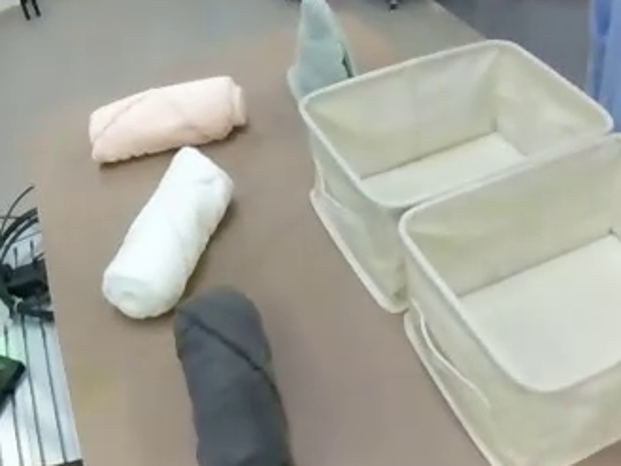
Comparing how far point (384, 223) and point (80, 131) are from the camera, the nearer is point (384, 223).
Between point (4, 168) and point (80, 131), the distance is 1720 mm.
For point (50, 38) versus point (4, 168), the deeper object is point (50, 38).
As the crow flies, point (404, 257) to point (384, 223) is 39 mm.
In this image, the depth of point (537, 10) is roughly 3016 mm.
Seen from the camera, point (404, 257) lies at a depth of 628 mm.
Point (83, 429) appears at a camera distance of 633 mm.
